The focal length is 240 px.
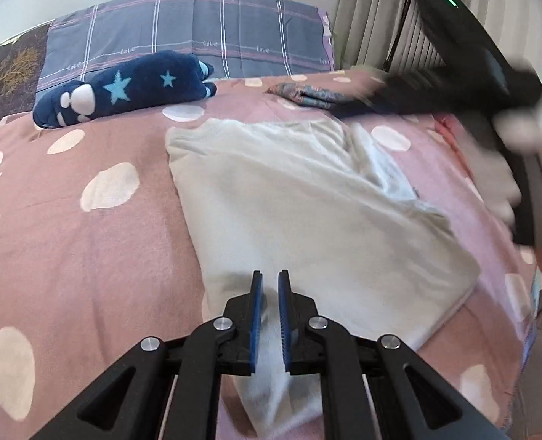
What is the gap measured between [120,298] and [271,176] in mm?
151

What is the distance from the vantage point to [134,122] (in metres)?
0.281

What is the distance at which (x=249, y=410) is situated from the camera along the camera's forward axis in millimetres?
82

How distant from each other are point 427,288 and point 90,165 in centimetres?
34.3

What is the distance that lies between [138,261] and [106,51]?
3.286 feet

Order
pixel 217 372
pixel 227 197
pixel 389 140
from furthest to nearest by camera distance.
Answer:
pixel 389 140 > pixel 227 197 > pixel 217 372

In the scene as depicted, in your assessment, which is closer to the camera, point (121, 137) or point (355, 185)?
point (355, 185)

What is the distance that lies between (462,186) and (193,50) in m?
0.994

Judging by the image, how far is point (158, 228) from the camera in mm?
158

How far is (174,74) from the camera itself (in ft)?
0.935

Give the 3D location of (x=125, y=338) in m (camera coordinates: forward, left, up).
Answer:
(0.099, 0.080, -0.066)

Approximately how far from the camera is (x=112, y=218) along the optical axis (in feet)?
0.517

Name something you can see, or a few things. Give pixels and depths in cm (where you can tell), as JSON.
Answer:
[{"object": "pink dotted bedspread", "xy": [63, 245]}, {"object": "cream garment", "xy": [311, 214], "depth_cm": 17.8}]

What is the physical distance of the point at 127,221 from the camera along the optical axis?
157 millimetres

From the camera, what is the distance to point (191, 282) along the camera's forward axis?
5.24 inches

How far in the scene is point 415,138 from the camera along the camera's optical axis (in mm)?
352

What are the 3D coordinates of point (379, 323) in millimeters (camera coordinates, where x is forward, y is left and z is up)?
(126, -68, -65)

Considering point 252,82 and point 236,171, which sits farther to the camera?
point 252,82
